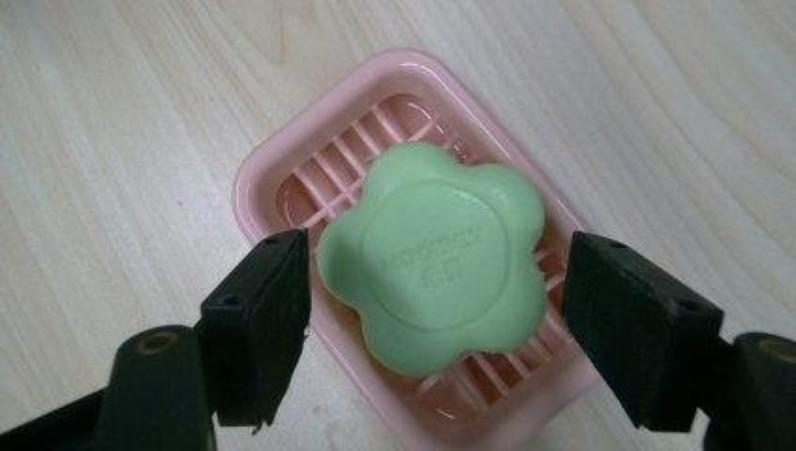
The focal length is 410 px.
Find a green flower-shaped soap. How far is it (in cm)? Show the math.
Pixel: (432, 264)
Edge pixels: (426, 143), (436, 372)
Apparent size = √((436 − 426)² + (372 − 143)²) = 229 px
Real size ≈ 6.1 cm
Distance from the camera = focal length × real size ÷ apparent size = 410 × 6.1 ÷ 229 = 10.9 cm
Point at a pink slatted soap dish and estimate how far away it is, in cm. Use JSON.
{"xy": [273, 179], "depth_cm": 13.4}
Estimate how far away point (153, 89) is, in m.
0.174
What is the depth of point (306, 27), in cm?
17.0
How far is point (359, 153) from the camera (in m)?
0.146
